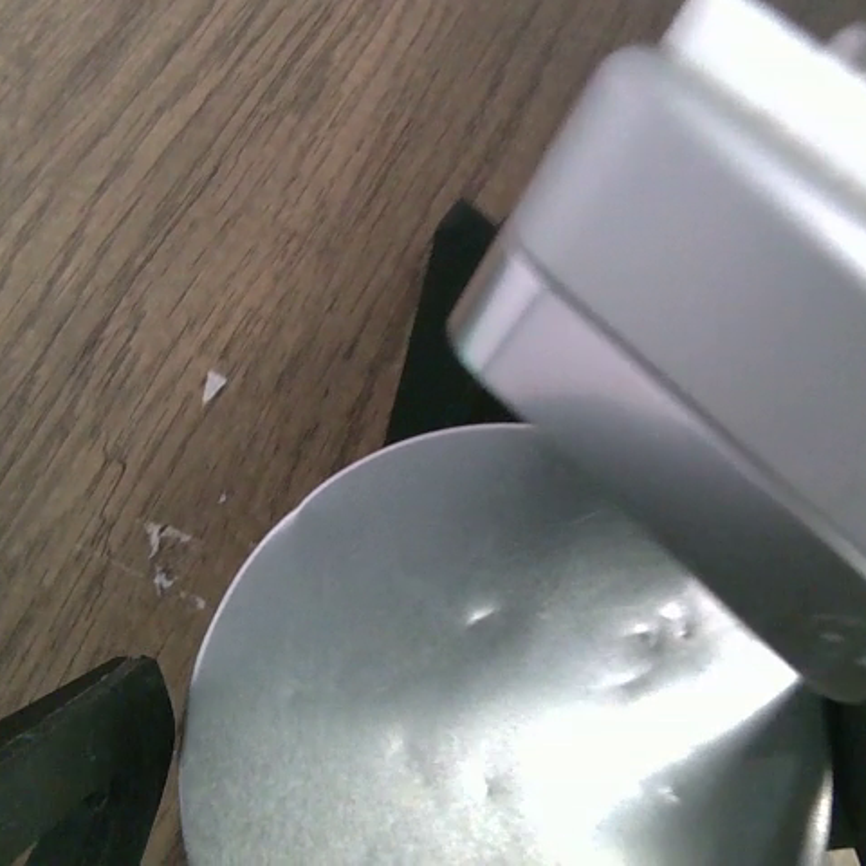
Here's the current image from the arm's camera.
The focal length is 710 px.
In the plane normal to the approach direction, the tool must move to align with the round lid at 459,668 by 0.2 inches left and 0.3 inches up.
In camera coordinates, the round lid at 459,668 has a depth of 3.5 inches.
